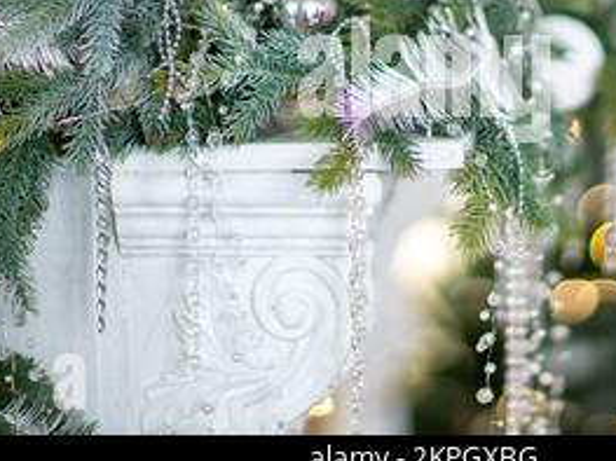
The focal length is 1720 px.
Prompt: I'd like to know the width of the hanging bead chain seen at <193, 214>. (in centimetres)
Response: 1cm

Prompt: What's the camera's distance to the hanging bead chain seen at <193, 214> in centimetres?
Response: 132cm

Prompt: how long the hanging bead chain seen at <193, 214> in real life
(in centimetres)
Response: 25cm

